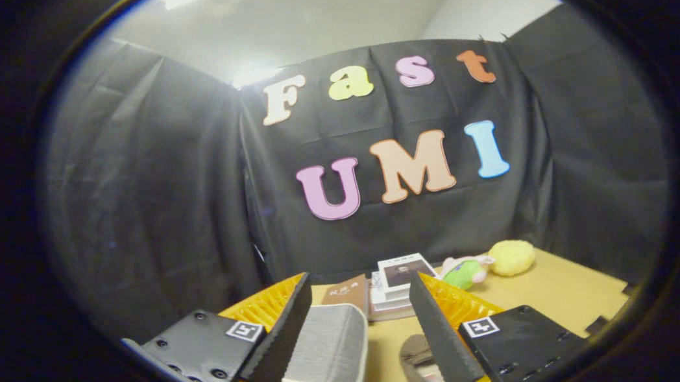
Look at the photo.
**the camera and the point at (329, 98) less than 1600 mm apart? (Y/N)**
Y

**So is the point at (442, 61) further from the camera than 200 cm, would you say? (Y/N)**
N

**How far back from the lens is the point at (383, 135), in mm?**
~1016 mm

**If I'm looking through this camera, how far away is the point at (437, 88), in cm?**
~95.3 cm

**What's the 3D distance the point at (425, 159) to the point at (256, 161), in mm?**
~933 mm

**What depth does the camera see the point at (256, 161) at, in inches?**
~46.7 in

